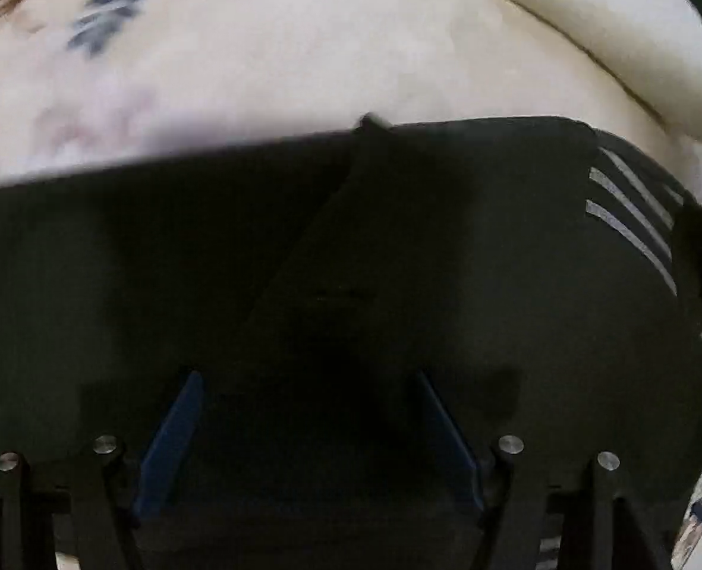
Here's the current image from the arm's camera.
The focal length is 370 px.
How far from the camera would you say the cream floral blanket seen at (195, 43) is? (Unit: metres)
About 0.104 m.
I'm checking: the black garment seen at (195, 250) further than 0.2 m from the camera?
No.
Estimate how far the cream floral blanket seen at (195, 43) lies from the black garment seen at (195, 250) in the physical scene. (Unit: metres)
About 0.080 m.
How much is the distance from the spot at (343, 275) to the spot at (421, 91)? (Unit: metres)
About 0.083 m.
